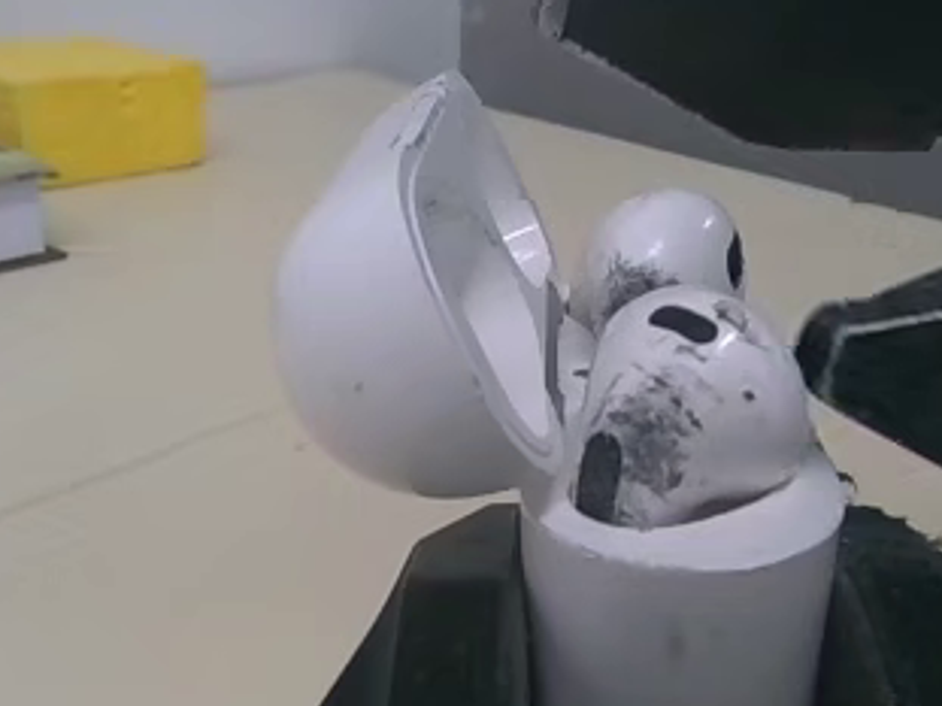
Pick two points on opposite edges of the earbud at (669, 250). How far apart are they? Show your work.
True size ≈ 1.1 cm
Endpoints: (583, 272), (736, 233)
Apparent size = √((736 − 583)² + (272 − 233)²) = 158 px
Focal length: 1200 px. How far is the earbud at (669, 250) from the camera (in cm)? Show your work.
Distance = focal length × true size / apparent size = 1200 × 1.1 / 158 = 8.4 cm
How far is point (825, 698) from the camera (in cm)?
7.6
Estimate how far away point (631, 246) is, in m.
0.085
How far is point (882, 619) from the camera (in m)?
0.071
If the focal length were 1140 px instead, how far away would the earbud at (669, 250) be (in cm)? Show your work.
Distance = focal length × true size / apparent size = 1140 × 1.1 / 158 = 7.9 cm
